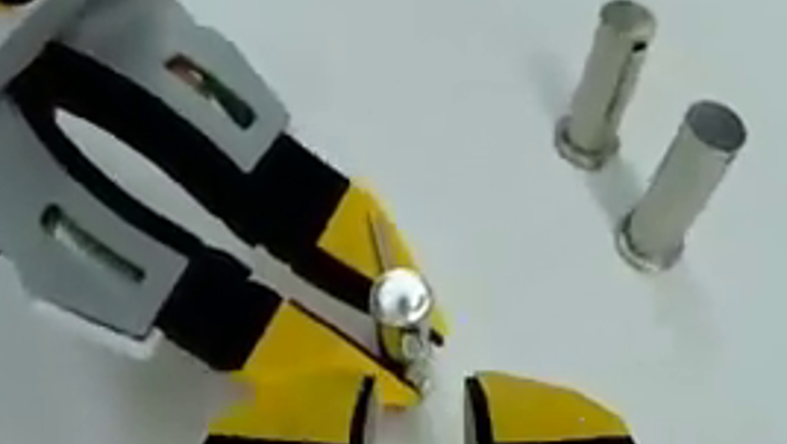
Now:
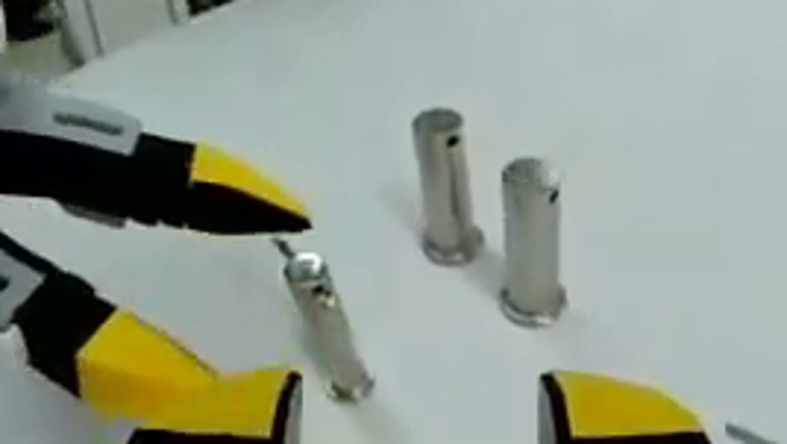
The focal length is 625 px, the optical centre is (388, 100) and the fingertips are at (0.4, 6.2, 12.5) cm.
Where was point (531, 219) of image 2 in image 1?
[694, 171]
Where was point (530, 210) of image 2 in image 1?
[696, 161]
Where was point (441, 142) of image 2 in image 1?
[625, 43]
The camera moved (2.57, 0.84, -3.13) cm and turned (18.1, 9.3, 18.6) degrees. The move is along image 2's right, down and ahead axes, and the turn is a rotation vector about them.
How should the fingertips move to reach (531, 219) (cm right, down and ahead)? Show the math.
Same point in image 1: (694, 171)
Lens distortion: too large to triangulate
Estimated depth: about 19.6 cm
Right of the camera = (x - centre x) * depth / focal length = (531 - 388) * 19.6 / 625 = 4.5 cm
Down from the camera = (y - centre y) * depth / focal length = (219 - 100) * 19.6 / 625 = 3.7 cm
From the fingertips = (right, down, depth) - fingertips = (4.5, 3.7, 19.6) - (0.4, 6.2, 12.5) = (4.1, -2.5, 7.1) cm
If I closed now, would that point be between the fingertips? no
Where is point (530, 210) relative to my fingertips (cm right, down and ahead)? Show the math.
Same point in image 1: (696, 161)
Lens distortion: too large to triangulate
Estimated depth: about 19.4 cm
Right of the camera = (x - centre x) * depth / focal length = (530 - 388) * 19.4 / 625 = 4.4 cm
Down from the camera = (y - centre y) * depth / focal length = (210 - 100) * 19.4 / 625 = 3.4 cm
From the fingertips = (right, down, depth) - fingertips = (4.4, 3.4, 19.4) - (0.4, 6.2, 12.5) = (4.0, -2.8, 6.9) cm
If I closed now, would that point be between the fingertips? no
